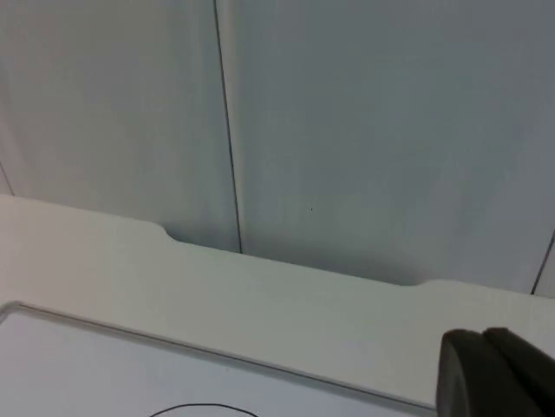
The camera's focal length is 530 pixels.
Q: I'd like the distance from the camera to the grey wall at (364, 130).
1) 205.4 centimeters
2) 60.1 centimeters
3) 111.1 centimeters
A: 2) 60.1 centimeters
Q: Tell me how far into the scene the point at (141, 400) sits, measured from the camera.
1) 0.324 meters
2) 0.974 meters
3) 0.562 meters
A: 3) 0.562 meters
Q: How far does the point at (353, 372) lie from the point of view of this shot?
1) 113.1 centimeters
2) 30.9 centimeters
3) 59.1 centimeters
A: 3) 59.1 centimeters
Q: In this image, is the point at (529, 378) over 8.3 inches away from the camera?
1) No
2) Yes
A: 1) No
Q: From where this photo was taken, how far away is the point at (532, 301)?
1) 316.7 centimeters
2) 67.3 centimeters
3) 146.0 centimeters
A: 2) 67.3 centimeters
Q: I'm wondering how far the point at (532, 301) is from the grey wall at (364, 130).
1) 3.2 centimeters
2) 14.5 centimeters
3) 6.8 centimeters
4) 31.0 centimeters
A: 4) 31.0 centimeters
